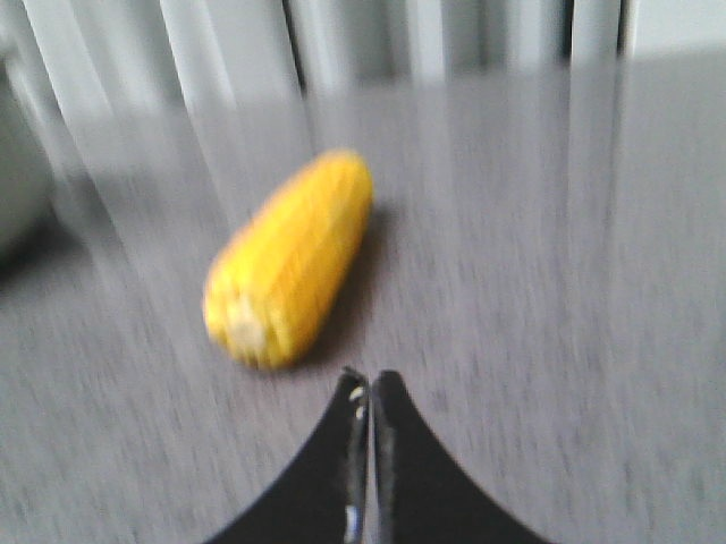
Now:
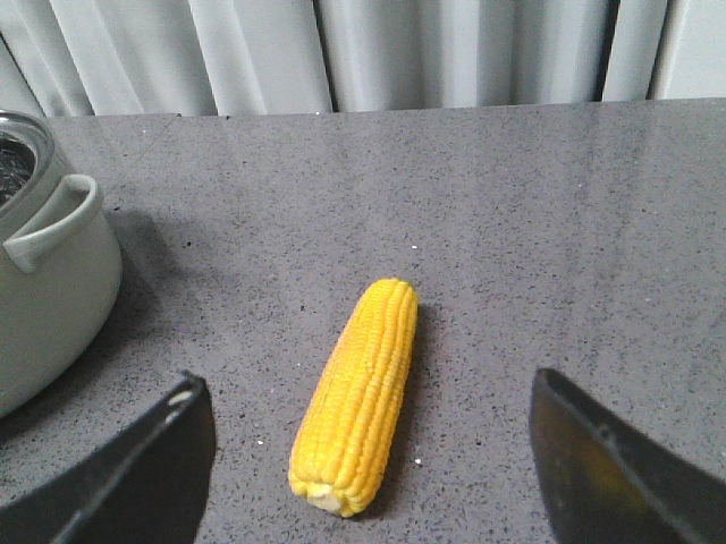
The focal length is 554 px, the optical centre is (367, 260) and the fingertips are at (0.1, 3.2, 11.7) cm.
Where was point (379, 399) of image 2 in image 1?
[320, 235]
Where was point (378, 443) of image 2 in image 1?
[317, 274]
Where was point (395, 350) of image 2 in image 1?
[342, 200]
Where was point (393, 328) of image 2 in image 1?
[342, 187]
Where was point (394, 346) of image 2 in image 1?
[341, 196]
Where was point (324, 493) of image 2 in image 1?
[246, 321]
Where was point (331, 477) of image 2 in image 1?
[252, 289]
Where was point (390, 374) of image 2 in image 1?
[335, 218]
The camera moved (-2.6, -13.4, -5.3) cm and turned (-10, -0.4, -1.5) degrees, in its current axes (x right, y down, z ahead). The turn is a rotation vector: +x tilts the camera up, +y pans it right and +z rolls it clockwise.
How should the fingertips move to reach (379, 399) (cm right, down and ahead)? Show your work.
Match in image 1: (320, 235)
Lens distortion: small
With the camera's turn undone = (320, 235) rotated by (10, 0.4, 1.5) degrees = (325, 135)
Parallax in y = 135 − 399 = -264 px
Pixels from centre = 135 − 260 = -125 px
Depth = (focal length × move down − pixels from centre × move ahead) ÷ parallax = (554 × (-13.4) − (-125) × (-5.3)) ÷ (-264) = (-7423.6 − 662.5) ÷ (-264) = -8086.1 ÷ (-264) = 30.6 cm
Right of the camera = (x − centre x) × depth ÷ focal length = (379 − 367) × 30.6 ÷ 554 = 0.7 cm
Down from the camera = (y − centre y) × depth ÷ focal length = (399 − 260) × 30.6 ÷ 554 = 7.7 cm
From the fingertips = (right, down, depth) − fingertips = (0.7, 7.7, 30.6) − (0.1, 3.2, 11.7) = (0.6, 4.5, 18.9) cm
Between the fingers? no
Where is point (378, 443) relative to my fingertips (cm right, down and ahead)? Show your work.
Match in image 1: (317, 274)
Lens distortion: small
With the camera's turn undone = (317, 274) rotated by (10, 0.4, 1.5) degrees = (321, 175)
Parallax in y = 175 − 443 = -268 px
Pixels from centre = 175 − 260 = -85 px
Depth = (focal length × move down − pixels from centre × move ahead) ÷ parallax = (554 × (-13.4) − (-85) × (-5.3)) ÷ (-268) = (-7423.6 − 450.5) ÷ (-268) = -7874.1 ÷ (-268) = 29.4 cm
Right of the camera = (x − centre x) × depth ÷ focal length = (378 − 367) × 29.4 ÷ 554 = 0.6 cm
Down from the camera = (y − centre y) × depth ÷ focal length = (443 − 260) × 29.4 ÷ 554 = 9.7 cm
From the fingertips = (right, down, depth) − fingertips = (0.6, 9.7, 29.4) − (0.1, 3.2, 11.7) = (0.5, 6.5, 17.7) cm
Between the fingers? no
